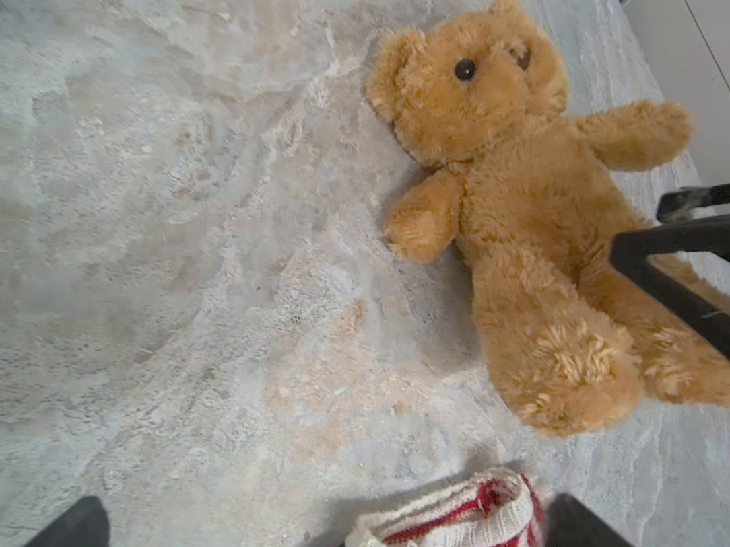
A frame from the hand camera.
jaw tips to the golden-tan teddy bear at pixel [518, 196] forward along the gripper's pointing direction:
22 cm.
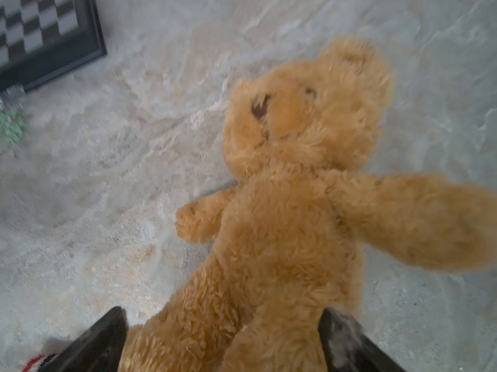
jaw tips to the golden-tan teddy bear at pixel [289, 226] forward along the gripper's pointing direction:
5 cm.
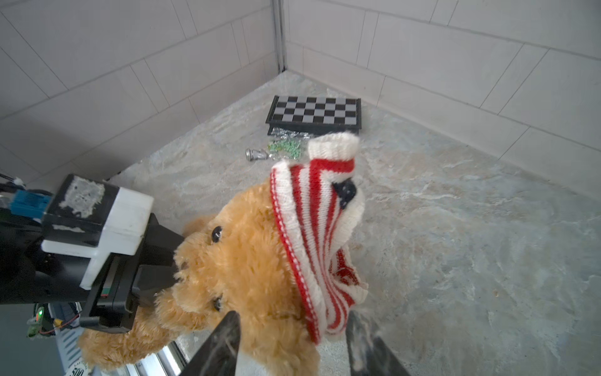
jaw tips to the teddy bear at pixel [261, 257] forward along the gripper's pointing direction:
4 cm.
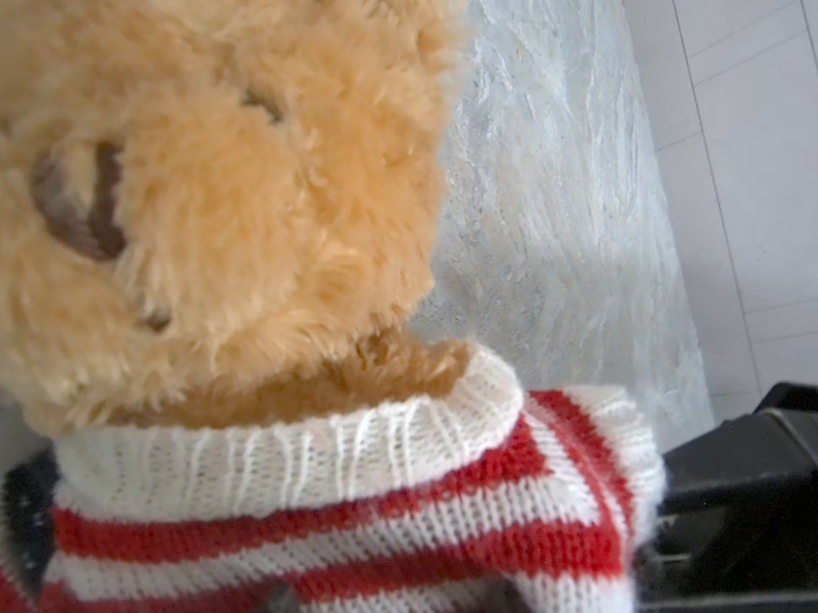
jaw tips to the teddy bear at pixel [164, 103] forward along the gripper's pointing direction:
3 cm.
